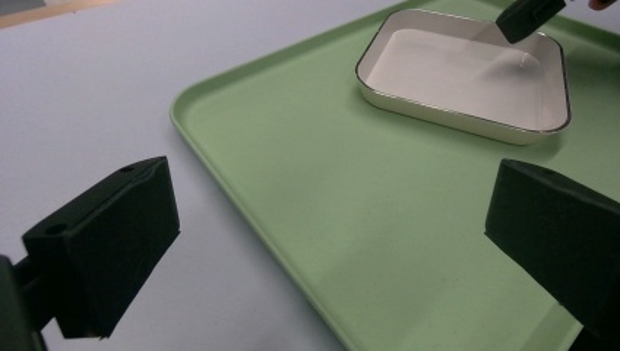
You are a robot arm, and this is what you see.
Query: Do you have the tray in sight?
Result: yes
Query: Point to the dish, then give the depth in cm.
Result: (461, 72), 28.0 centimetres
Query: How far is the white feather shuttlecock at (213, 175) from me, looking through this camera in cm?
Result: white feather shuttlecock not visible
